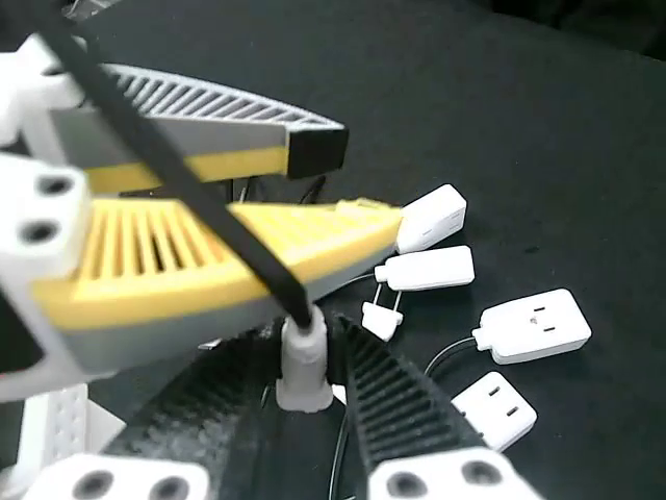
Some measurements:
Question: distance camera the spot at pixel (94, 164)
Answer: Approximately 11.8cm

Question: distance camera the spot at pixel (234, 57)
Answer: Approximately 44.8cm

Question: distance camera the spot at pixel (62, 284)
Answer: Approximately 7.0cm

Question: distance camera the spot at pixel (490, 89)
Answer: Approximately 36.9cm

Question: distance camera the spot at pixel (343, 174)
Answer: Approximately 34.3cm

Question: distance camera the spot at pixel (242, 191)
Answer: Approximately 34.8cm

